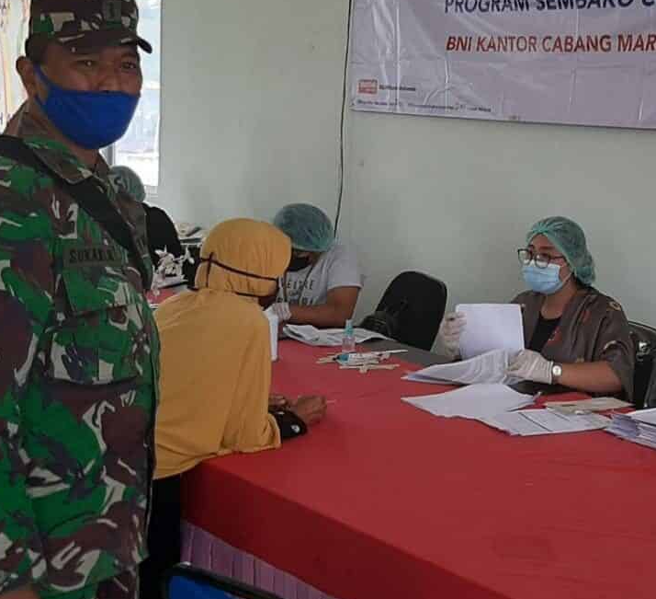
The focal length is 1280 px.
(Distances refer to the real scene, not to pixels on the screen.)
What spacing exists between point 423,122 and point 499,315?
1.85 meters

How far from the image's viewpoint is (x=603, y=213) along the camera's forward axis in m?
4.32

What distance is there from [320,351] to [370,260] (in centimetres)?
177

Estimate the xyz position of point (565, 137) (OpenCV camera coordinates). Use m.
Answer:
(0.81, -0.55, 4.45)

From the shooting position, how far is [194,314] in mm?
2366

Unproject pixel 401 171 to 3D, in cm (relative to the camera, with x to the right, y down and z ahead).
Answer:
(29, -51, 516)

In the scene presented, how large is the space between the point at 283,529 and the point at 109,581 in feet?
1.62

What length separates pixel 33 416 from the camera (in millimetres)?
1586

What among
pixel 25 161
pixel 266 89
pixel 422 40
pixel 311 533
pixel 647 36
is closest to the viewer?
pixel 25 161

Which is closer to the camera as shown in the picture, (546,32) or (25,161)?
(25,161)

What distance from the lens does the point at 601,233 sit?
4323 millimetres

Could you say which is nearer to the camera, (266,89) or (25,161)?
(25,161)

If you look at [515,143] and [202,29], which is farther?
[202,29]

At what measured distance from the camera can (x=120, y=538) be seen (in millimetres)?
1673

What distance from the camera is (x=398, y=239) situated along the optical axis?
520 cm

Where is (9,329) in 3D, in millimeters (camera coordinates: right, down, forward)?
(-382, 36, 1509)

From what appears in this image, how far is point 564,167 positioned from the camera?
4461 millimetres

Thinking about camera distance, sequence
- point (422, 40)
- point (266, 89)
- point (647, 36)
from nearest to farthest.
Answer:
1. point (647, 36)
2. point (422, 40)
3. point (266, 89)

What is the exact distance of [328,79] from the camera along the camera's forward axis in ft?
17.9

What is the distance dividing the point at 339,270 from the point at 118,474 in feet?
9.88

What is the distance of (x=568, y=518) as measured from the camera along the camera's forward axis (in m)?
2.17

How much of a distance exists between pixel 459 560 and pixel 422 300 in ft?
8.49

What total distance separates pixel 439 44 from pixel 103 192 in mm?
3362
